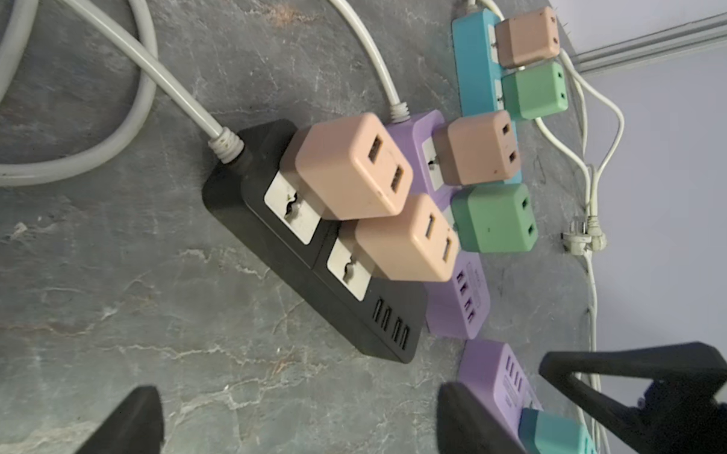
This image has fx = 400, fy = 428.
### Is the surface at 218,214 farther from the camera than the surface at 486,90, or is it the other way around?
the surface at 486,90

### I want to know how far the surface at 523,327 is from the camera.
19.9 inches

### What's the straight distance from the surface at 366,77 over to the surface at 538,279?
14.7 inches

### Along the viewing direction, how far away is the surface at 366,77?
11.5 inches

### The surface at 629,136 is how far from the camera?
32.5 inches

